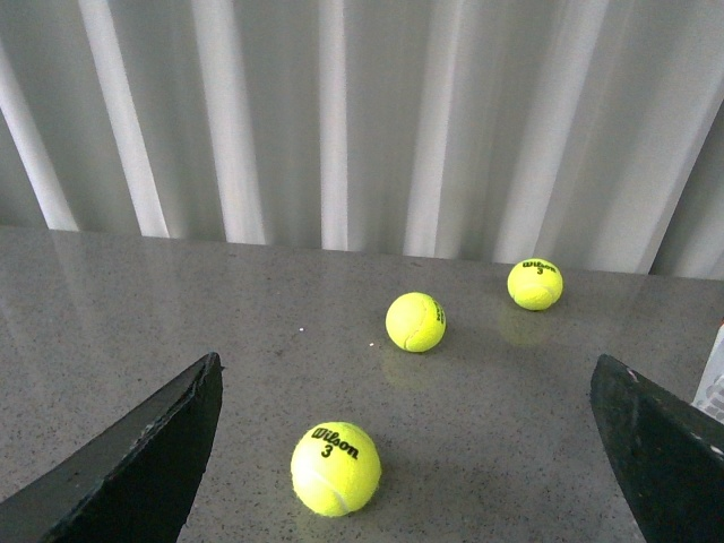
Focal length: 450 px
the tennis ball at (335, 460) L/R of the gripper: Left
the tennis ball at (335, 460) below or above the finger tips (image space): Below
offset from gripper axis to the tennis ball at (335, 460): 2.8 cm to the left; 20.8 cm down
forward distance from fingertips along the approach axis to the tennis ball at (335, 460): 13.8 cm
